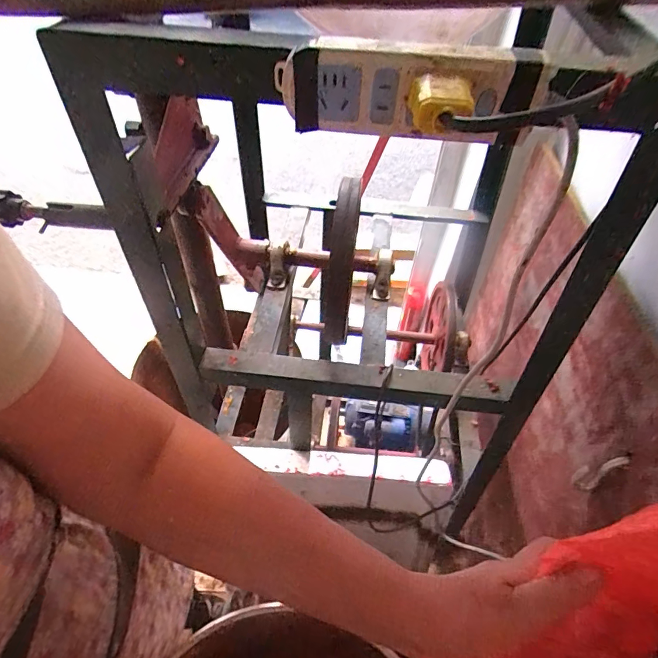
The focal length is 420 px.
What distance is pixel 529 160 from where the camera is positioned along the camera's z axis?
3.075 ft

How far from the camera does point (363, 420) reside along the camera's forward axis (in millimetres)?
1228

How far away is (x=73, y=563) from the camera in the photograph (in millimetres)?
336

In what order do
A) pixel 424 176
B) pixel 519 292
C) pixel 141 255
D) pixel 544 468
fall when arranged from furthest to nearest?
pixel 424 176
pixel 519 292
pixel 544 468
pixel 141 255

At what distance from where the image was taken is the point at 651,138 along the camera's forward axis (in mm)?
315

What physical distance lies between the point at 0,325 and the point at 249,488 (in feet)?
0.589

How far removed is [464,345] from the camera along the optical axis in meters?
0.991

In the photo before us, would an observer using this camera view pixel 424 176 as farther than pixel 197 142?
Yes

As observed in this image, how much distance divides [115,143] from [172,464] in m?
0.275

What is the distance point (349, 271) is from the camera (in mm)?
790

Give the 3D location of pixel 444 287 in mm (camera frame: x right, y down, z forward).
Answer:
(264, -95, 964)

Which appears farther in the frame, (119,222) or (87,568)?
(119,222)

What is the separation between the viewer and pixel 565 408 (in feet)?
2.434

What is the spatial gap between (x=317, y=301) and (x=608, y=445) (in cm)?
69.2

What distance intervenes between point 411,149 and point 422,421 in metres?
1.948

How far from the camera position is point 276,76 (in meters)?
0.308

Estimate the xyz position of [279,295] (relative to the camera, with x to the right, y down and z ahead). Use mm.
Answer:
(-82, -55, 707)

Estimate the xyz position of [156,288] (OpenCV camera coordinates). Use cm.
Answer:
(-20.0, -4.6, 49.0)

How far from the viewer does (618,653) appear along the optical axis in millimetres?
261

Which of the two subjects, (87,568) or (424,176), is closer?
(87,568)

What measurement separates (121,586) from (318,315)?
76.2 cm

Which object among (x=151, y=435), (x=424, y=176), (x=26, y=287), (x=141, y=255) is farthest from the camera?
(x=424, y=176)

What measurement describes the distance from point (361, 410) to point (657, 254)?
0.796 metres
